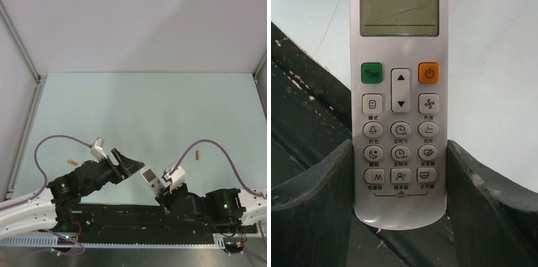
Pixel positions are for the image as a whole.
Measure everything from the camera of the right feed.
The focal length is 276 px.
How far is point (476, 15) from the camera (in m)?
0.286
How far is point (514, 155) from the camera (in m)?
0.262
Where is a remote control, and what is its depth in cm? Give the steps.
Pixel: (400, 89)
Edge pixels: (352, 95), (446, 95)
Size in pixels = 446 − 352 = 94 px
True size ≈ 4.3 cm
Depth = focal length × true size ÷ size in pixels = 276 × 4.3 ÷ 94 = 12.6 cm
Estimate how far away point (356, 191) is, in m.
0.129
